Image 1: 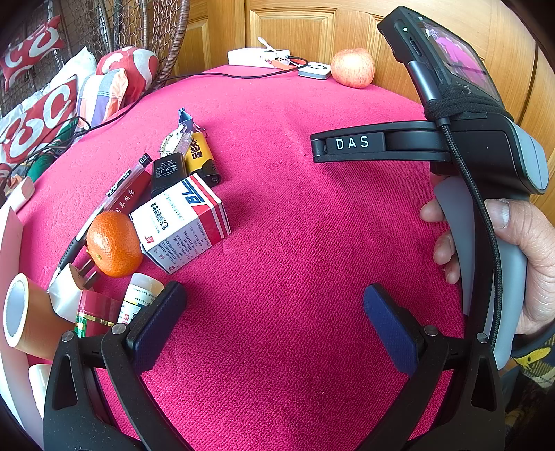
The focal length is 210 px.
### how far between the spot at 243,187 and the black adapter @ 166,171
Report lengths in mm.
About 58 mm

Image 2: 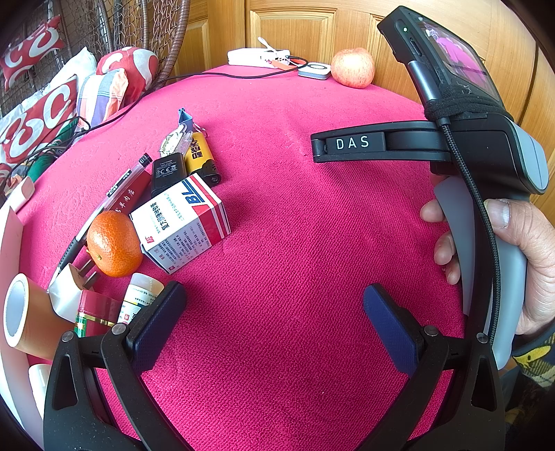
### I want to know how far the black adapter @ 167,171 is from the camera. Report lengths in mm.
About 132 mm

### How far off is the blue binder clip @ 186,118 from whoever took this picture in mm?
About 168 mm

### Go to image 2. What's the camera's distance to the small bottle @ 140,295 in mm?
About 90 mm

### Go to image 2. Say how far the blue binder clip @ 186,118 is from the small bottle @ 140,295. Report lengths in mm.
About 161 mm

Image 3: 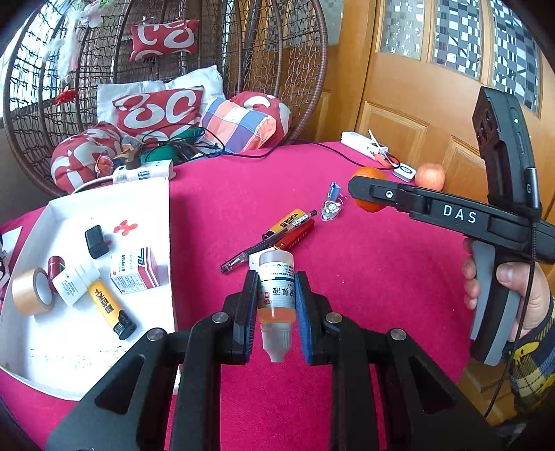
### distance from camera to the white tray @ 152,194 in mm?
About 301 mm

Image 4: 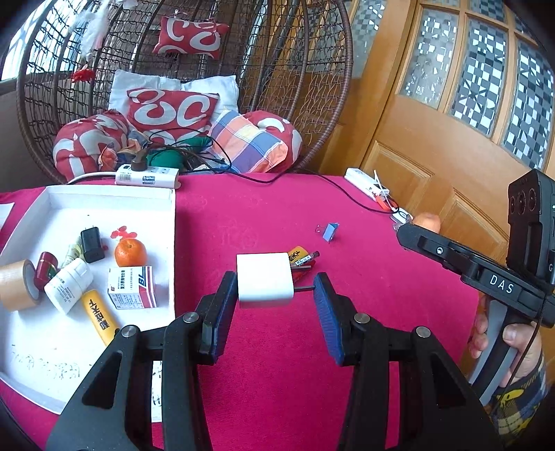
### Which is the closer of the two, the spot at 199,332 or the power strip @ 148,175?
The spot at 199,332

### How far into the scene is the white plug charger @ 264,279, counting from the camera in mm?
About 108 mm

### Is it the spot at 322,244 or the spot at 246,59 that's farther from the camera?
The spot at 246,59

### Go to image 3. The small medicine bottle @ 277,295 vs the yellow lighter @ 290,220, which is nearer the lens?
The small medicine bottle

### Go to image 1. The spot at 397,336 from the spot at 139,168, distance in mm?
About 193 mm

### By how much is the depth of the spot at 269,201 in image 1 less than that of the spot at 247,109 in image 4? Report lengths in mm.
643 mm

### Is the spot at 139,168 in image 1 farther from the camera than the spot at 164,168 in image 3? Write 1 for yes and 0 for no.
0

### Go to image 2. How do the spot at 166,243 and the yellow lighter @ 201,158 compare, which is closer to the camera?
The spot at 166,243

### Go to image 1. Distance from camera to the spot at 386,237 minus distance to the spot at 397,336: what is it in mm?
About 56 mm

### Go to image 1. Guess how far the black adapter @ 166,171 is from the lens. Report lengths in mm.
About 132 mm

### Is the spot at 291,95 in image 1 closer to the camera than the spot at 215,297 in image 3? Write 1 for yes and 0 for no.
0

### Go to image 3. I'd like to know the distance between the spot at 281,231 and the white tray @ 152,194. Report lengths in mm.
About 216 mm

